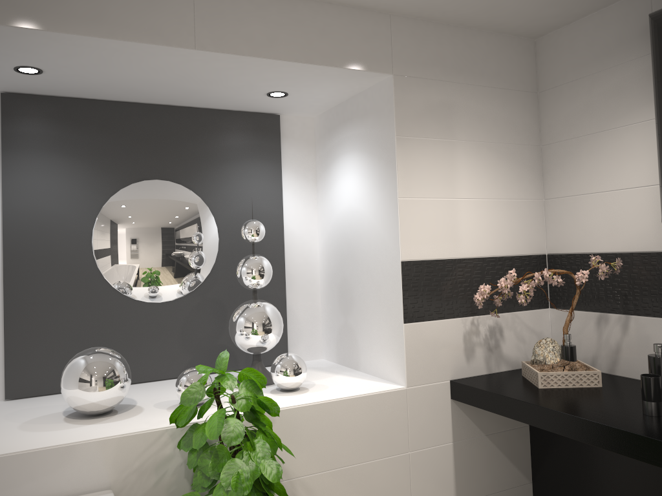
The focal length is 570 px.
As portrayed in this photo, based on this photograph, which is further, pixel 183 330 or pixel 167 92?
pixel 183 330

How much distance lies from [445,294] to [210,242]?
1.23 metres

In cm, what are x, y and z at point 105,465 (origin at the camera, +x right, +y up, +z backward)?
(-77, -81, -196)

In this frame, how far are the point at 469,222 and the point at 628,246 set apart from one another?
69 centimetres

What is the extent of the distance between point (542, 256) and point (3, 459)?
8.11 ft

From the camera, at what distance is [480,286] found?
8.51 feet

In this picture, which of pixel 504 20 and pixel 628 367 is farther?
pixel 504 20

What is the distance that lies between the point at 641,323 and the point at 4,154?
2.93 metres

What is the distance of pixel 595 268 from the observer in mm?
2692

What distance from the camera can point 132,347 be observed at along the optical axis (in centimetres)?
280

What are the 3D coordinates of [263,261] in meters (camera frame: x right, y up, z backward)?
(-0.32, -0.16, -2.73)

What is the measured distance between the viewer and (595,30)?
8.77ft

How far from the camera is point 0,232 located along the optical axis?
2.60m

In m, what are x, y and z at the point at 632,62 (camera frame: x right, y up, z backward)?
(1.32, 0.73, -2.51)

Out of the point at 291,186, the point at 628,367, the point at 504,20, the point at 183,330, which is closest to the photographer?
the point at 628,367

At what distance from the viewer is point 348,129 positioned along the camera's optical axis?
2.97m

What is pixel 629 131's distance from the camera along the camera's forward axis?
2.53 meters

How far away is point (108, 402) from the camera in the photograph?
219 centimetres

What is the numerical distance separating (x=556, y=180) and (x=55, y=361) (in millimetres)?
2568

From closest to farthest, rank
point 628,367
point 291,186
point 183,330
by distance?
point 628,367 → point 183,330 → point 291,186

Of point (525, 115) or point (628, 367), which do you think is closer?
point (628, 367)

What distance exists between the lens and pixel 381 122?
2.68 meters

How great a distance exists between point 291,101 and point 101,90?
35.9 inches
